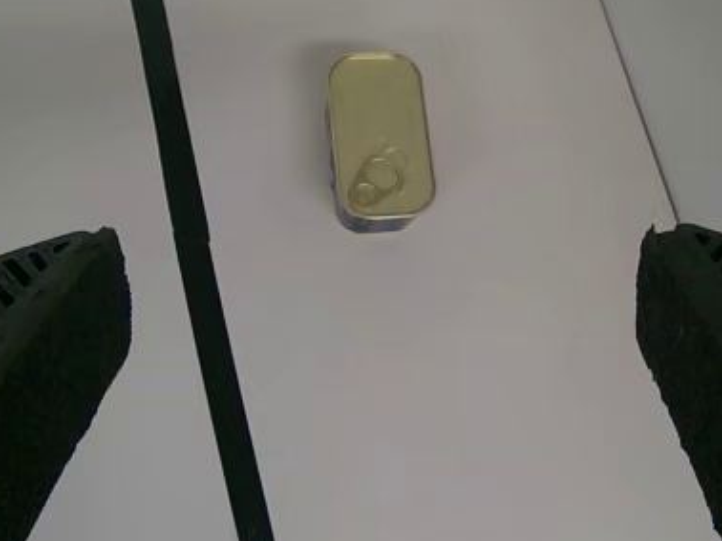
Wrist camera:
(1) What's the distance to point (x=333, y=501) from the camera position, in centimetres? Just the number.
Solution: 43.0
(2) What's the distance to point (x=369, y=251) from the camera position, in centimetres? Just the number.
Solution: 46.1
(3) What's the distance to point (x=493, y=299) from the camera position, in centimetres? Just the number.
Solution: 46.5
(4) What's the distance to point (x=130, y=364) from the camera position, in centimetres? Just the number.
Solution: 43.2
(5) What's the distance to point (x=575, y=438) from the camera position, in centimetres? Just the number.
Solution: 45.3
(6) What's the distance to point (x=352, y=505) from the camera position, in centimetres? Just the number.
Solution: 43.1
